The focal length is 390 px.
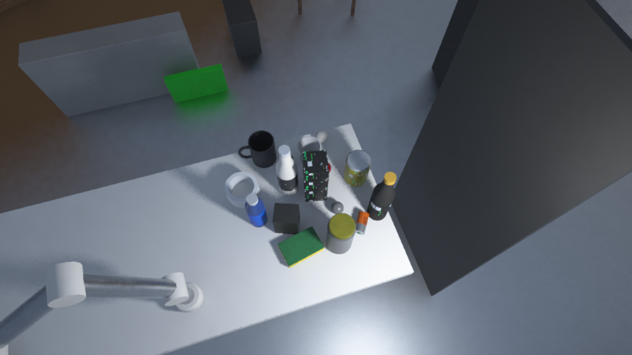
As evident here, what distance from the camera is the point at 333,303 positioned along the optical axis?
1908 millimetres

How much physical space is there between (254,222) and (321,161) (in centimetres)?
26.4

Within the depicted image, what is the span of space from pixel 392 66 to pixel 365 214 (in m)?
1.741

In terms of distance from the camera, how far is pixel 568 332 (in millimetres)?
1858

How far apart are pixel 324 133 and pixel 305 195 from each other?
0.751 ft

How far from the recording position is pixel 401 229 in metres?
2.084

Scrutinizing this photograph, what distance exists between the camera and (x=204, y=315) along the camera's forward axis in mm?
1030

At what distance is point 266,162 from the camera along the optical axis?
1199mm

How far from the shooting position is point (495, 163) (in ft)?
3.675

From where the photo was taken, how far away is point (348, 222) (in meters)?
0.995

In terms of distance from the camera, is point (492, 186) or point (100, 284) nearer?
point (100, 284)

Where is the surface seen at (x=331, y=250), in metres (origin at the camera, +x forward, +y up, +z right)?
(1.088, -0.205, 0.045)

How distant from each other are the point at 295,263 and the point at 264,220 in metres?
0.153

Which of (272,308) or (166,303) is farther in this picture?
(272,308)

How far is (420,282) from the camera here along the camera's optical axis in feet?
6.419

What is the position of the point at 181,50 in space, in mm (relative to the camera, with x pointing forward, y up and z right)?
(2215, 729, -770)

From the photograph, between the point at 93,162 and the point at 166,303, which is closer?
the point at 166,303
